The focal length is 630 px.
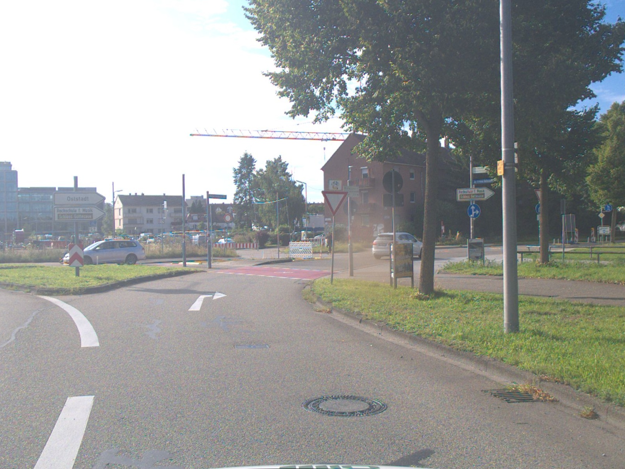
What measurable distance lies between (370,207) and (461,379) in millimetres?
68285

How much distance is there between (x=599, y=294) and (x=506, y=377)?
883 cm

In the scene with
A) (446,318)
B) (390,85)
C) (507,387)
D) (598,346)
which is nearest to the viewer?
(507,387)

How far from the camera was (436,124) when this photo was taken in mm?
14228

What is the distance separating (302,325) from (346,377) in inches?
163

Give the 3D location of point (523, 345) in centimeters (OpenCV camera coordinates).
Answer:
(261, 131, 788)

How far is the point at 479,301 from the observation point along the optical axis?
43.1 feet

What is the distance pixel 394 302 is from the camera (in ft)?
44.7

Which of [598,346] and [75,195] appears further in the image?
[75,195]

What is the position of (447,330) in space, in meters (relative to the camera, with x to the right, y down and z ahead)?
(1.95, 1.31, 9.14)

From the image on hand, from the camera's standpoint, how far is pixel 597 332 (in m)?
8.91

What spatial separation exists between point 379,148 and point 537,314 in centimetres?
698

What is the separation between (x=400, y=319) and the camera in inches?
408

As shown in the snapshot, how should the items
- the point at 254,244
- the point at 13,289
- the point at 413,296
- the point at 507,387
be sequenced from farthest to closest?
the point at 254,244 > the point at 13,289 > the point at 413,296 > the point at 507,387

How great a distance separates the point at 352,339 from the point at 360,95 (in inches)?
296

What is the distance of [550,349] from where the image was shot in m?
7.64

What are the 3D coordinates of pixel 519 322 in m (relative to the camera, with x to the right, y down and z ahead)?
(3.36, 1.36, 10.33)

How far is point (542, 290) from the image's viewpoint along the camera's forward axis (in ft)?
52.6

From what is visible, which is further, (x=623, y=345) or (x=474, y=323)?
(x=474, y=323)

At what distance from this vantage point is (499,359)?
732 cm

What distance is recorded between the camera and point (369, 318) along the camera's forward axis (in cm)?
1101

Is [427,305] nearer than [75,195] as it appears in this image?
Yes

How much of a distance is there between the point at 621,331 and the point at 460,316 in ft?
9.03
